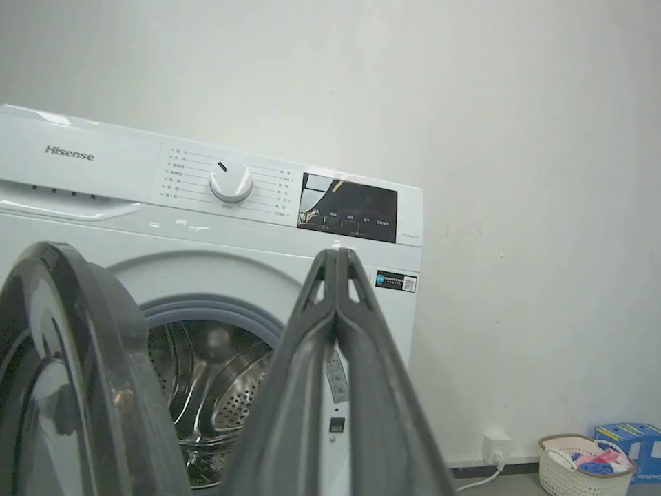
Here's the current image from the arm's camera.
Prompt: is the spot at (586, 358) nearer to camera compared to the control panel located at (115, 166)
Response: nope

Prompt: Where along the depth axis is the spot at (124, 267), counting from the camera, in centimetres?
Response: 44.7 centimetres

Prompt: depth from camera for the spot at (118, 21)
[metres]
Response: 0.952 metres

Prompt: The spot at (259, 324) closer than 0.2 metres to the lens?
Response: nope

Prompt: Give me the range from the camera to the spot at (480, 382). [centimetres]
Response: 117.2 centimetres

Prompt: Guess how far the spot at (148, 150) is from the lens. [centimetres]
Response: 46.8 centimetres

